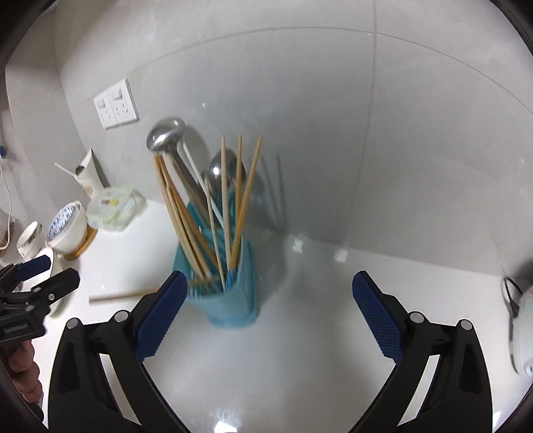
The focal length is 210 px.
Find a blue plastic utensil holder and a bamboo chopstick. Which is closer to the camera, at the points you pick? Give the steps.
Blue plastic utensil holder: pixel (234, 307), depth ≈ 21.8 cm
Bamboo chopstick: pixel (239, 224), depth ≈ 24.0 cm
Compare the depths: 21.8 < 24.0
Closer to the camera: blue plastic utensil holder
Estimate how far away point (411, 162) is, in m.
0.201
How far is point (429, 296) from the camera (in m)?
0.264
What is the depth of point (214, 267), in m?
0.254
